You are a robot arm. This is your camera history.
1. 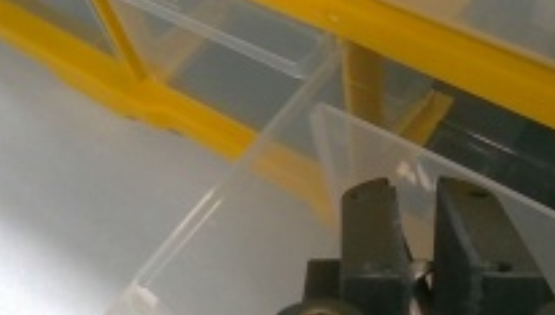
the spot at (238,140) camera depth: 253 mm.
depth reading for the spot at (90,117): 310 mm.
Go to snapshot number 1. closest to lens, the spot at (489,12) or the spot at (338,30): The spot at (489,12).
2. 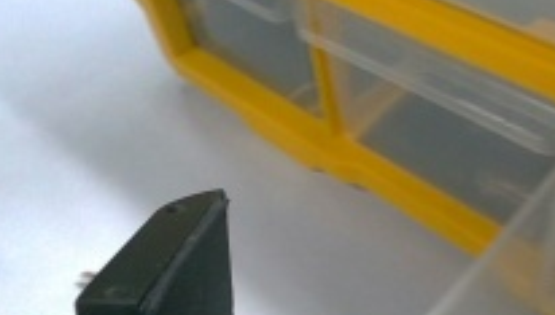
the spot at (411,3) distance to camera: 190 mm.
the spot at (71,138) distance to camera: 368 mm.
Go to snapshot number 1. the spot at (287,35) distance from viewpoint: 172 mm.
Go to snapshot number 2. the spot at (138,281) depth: 72 mm.
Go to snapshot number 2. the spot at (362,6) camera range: 205 mm.
